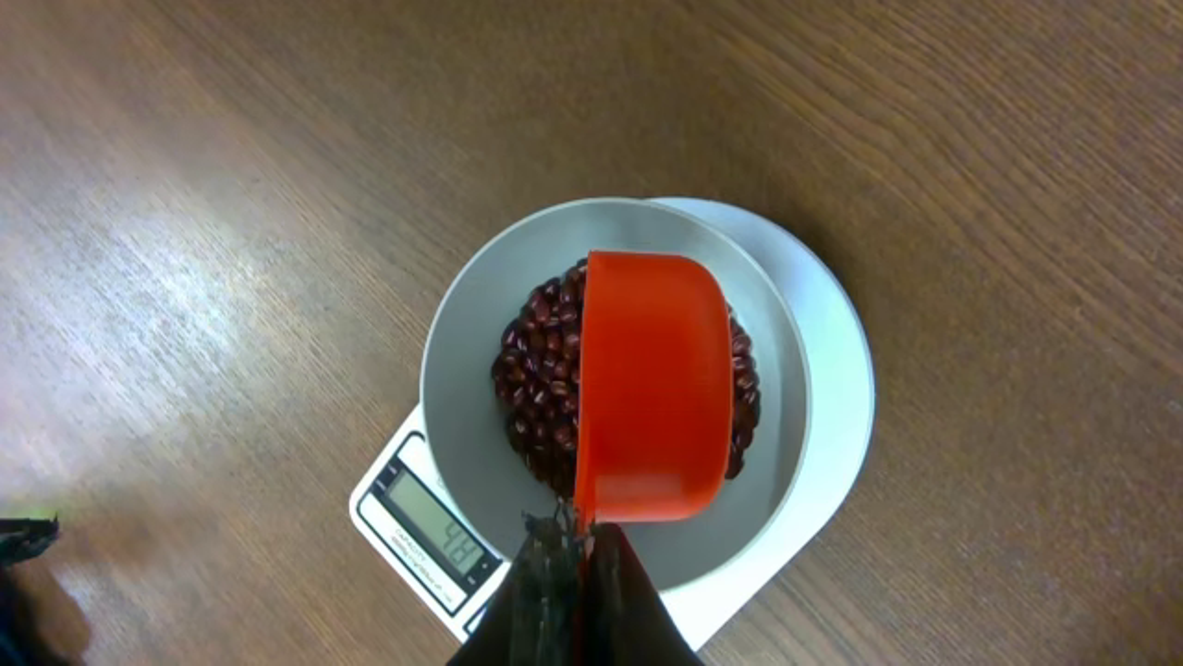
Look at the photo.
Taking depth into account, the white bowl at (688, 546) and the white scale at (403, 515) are 5.6 in apart.
